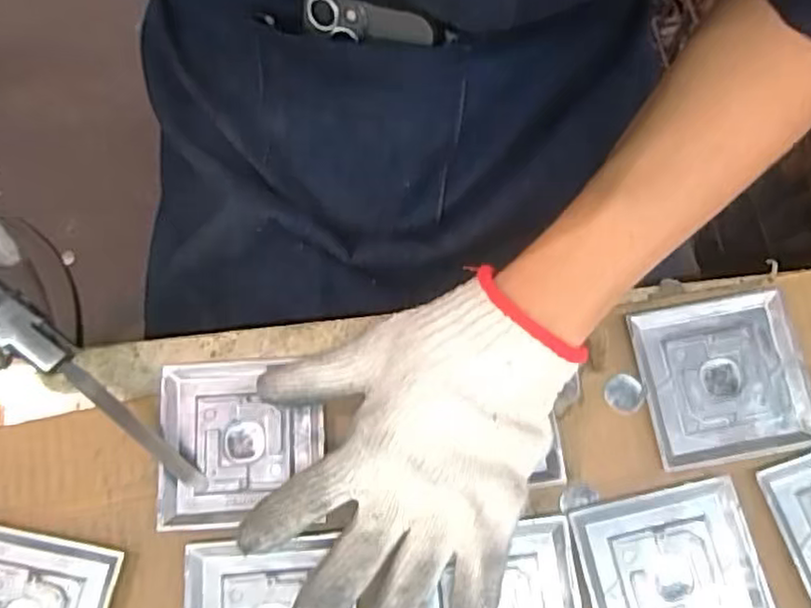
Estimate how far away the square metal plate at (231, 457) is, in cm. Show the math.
Edges: (230, 362), (230, 530)
Actual size ≈ 9.3 cm
Size in pixels = 530 − 362 = 168 px
Focal length ≈ 670 px
Depth = focal length × actual size ÷ size in pixels = 670 × 9.3 ÷ 168 = 37.1 cm
